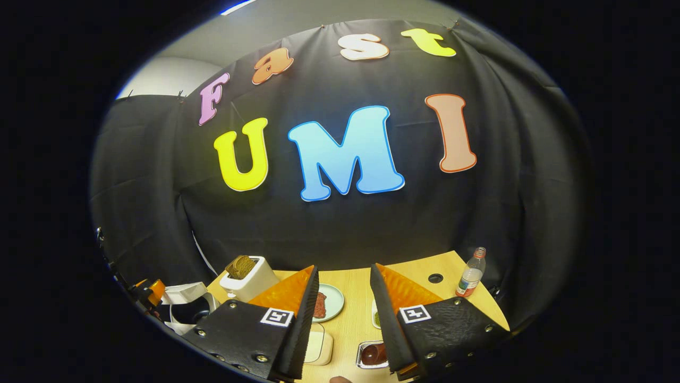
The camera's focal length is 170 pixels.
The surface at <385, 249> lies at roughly 56.2 centimeters from the camera.
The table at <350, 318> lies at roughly 37.8 centimeters from the camera.
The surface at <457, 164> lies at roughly 44.2 centimeters from the camera.
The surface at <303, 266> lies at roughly 64.1 centimeters from the camera.
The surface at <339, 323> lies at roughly 36.6 centimeters from the camera.
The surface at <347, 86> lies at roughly 45.4 centimeters from the camera.
